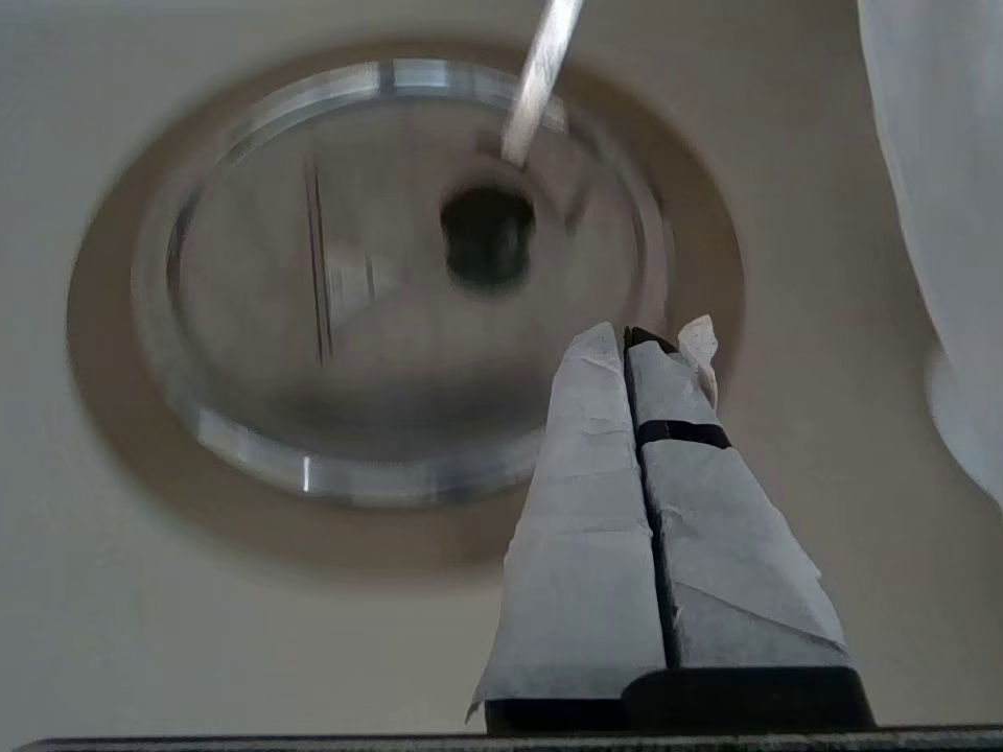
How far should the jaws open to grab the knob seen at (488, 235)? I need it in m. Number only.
0.039
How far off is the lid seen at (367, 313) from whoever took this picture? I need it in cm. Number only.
30.6
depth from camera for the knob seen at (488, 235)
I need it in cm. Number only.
29.9
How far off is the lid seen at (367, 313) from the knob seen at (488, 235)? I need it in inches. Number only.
2.6
